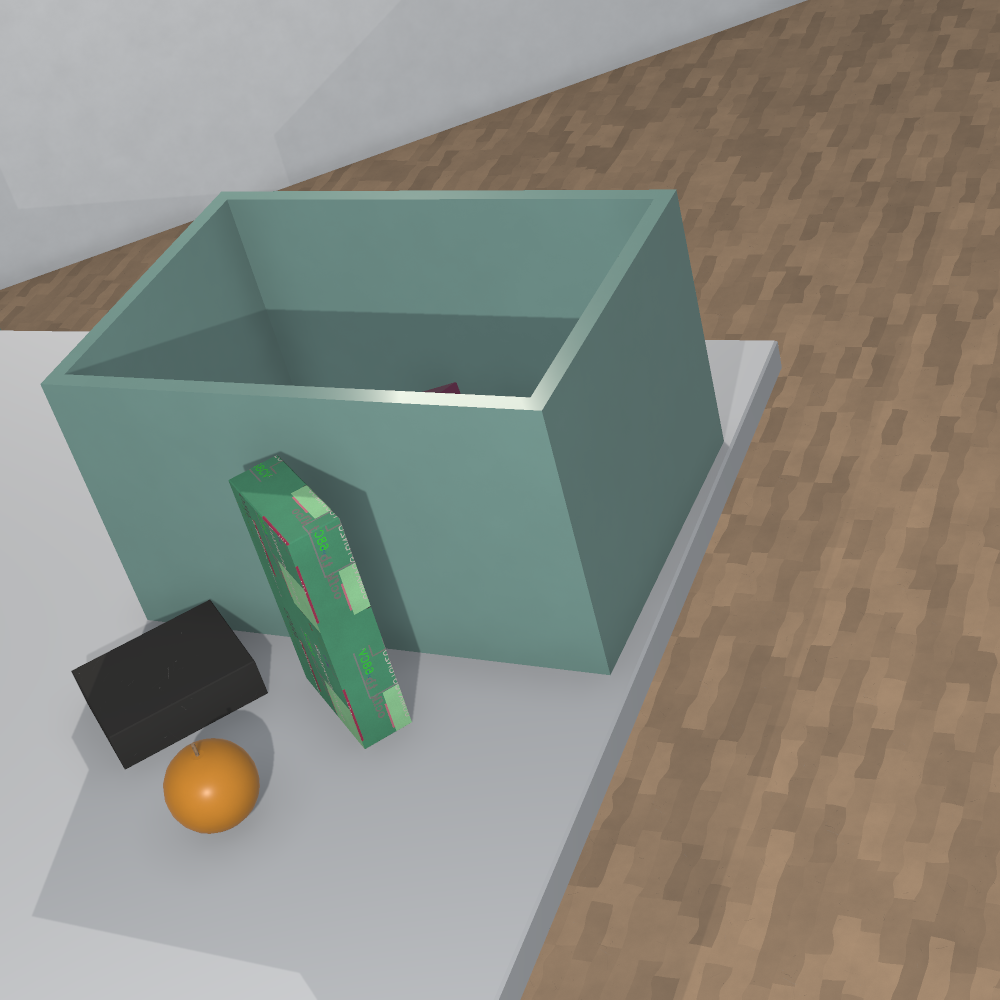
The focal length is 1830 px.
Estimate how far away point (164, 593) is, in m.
1.363
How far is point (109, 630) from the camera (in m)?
1.393
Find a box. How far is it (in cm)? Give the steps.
Position in the image: (321, 599)
Edge pixels: (268, 459), (379, 740)
Apparent span = √((379 - 268)² + (740 - 459)²) = 302 px
Real span ≈ 20.2 cm
Distance from the camera = focal length × real span / apparent span = 1830 × 20.2 / 302 = 122.4 cm
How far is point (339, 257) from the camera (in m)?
1.421
